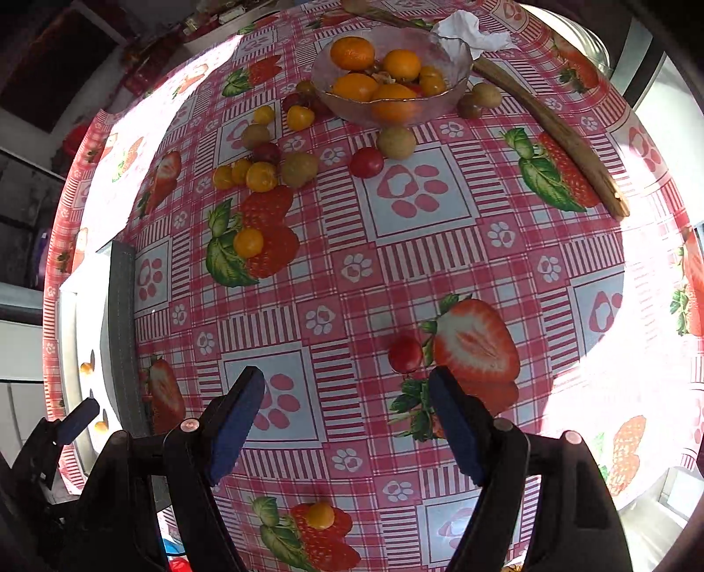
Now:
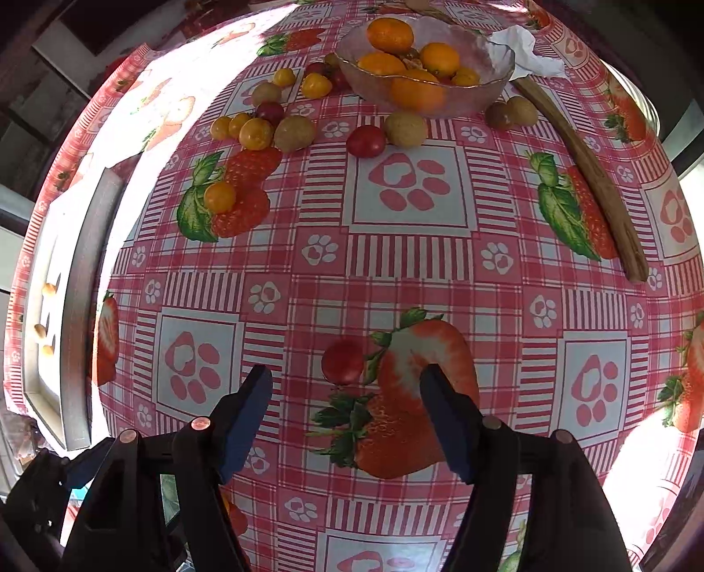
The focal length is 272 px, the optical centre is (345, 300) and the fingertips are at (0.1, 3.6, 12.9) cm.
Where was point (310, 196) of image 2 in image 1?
[333, 222]
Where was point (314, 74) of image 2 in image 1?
[295, 107]
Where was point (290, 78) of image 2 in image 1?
[269, 114]
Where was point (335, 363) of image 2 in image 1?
[399, 357]
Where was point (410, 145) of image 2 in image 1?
[404, 156]
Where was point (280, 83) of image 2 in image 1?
[261, 121]
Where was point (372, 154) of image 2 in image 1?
[375, 172]
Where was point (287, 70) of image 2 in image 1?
[264, 106]
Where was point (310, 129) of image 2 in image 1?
[314, 162]
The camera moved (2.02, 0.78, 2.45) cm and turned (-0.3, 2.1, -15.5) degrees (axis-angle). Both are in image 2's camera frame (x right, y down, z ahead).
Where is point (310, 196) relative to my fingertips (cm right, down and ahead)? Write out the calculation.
In image 1: (333, 222)
Lens distortion: small
Without the rotation = (333, 222) rotated by (0.3, -2.1, 15.5) degrees = (345, 219)
Disparity in x = 345 - 310 = 35 px
Pixels from centre = 345 - 345 = 0 px
Depth = (focal length * move right - pixels from centre * move ahead) / disparity = (272 * 2.02 - 0 * 2.45) / 35 = (549.44 - 0) / 35 = 549.44 / 35 = 15.7 cm
Right of the camera ~ -2.1 cm
Down from the camera ~ -6.4 cm
From the fingertips = (right, down, depth) - fingertips = (-2.1, -6.4, 15.7) - (0.1, 3.6, 12.9) = (-2.2, -10.0, 2.8) cm
Would the fingertips close on that exact spot? no
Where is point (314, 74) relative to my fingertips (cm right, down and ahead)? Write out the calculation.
In image 1: (295, 107)
Lens distortion: too large to triangulate
Estimated depth ~ 15.4 cm
Right of the camera ~ -2.3 cm
Down from the camera ~ -17.4 cm
From the fingertips = (right, down, depth) - fingertips = (-2.3, -17.4, 15.4) - (0.1, 3.6, 12.9) = (-2.4, -21.0, 2.5) cm
Would the fingertips close on that exact spot? no
